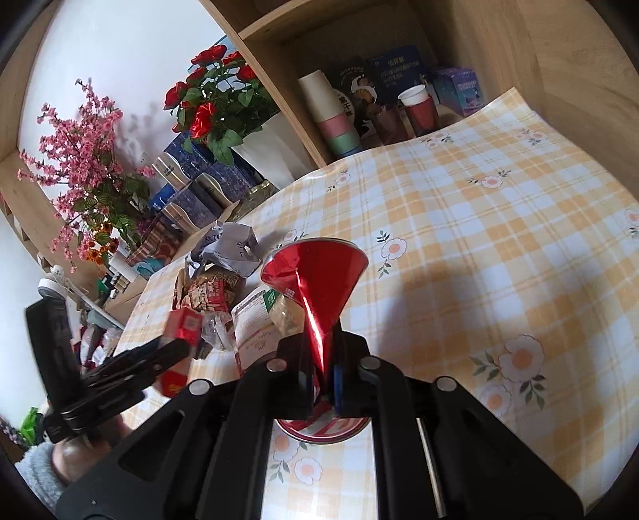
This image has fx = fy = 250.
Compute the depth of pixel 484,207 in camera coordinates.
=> Somewhere near 236 millimetres.
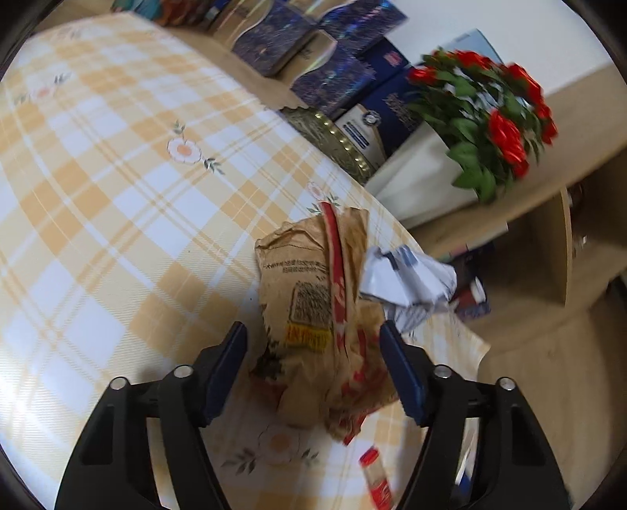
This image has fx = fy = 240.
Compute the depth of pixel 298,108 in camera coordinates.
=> Somewhere near 416 millimetres.
